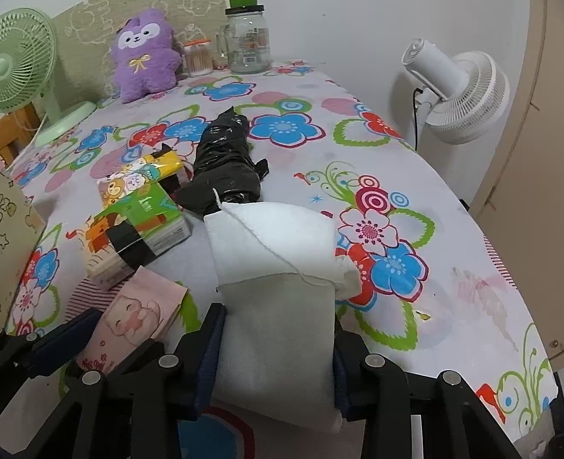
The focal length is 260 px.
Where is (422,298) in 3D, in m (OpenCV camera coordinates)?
(0.080, 0.038, 0.131)

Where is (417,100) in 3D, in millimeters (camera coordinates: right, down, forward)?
(331, -315, 525)

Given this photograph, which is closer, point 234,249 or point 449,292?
point 234,249

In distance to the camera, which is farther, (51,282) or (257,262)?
(51,282)

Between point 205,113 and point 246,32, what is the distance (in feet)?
0.724

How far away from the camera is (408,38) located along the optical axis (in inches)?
20.63

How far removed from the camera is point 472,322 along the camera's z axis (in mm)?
117

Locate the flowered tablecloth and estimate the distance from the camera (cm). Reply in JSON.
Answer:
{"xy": [422, 174], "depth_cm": 20.9}

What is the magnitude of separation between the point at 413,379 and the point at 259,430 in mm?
69

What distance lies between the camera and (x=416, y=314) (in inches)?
4.92

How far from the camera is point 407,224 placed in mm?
169

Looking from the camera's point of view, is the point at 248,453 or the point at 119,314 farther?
the point at 119,314

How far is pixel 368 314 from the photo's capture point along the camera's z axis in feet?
0.417

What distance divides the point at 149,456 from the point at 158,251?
13.2 cm

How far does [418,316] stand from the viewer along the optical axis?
0.124 metres

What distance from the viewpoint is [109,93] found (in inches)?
19.22

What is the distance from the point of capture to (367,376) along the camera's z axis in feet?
0.228

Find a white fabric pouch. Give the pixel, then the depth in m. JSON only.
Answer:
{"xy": [277, 293], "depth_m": 0.090}

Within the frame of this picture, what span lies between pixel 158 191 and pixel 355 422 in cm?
17.6
